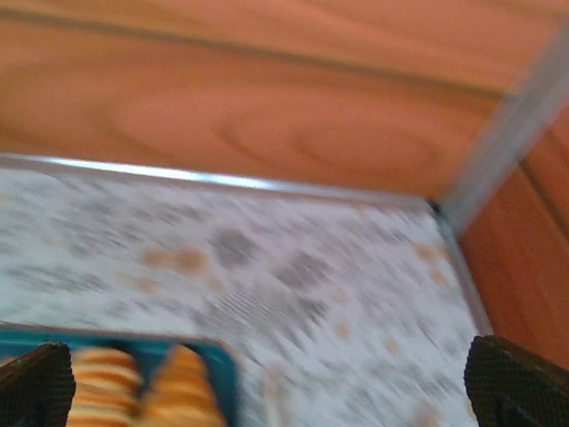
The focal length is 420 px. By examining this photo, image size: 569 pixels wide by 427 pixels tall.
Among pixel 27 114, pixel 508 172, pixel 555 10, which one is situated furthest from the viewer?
pixel 508 172

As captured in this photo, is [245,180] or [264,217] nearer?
[264,217]

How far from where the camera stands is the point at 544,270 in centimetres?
49.1

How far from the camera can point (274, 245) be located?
528 millimetres

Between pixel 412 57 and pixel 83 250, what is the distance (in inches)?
17.45

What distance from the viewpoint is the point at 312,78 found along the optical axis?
518 millimetres

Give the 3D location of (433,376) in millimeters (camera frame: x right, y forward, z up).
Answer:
(160, 453, -175)

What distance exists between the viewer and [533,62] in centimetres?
51.0

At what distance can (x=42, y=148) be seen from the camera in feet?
1.829

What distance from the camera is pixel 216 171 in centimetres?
61.4

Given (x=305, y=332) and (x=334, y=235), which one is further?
(x=334, y=235)

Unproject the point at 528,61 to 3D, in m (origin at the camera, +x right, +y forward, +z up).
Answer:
(0.288, 0.509, 0.180)

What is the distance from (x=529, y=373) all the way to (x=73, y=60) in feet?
1.770

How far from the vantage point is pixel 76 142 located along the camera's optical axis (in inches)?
21.87

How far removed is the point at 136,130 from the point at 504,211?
0.506m

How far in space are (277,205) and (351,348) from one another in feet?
0.708

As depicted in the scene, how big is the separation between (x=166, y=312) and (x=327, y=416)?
19.2cm

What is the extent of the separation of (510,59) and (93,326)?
55.3 cm

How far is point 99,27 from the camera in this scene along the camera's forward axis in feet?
1.493

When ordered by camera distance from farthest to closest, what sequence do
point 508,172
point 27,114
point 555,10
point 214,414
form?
point 508,172 → point 27,114 → point 555,10 → point 214,414

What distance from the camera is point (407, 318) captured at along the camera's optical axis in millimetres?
497

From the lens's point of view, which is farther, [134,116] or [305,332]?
[134,116]

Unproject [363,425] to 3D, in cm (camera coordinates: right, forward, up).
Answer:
(7.6, 40.1, -20.4)
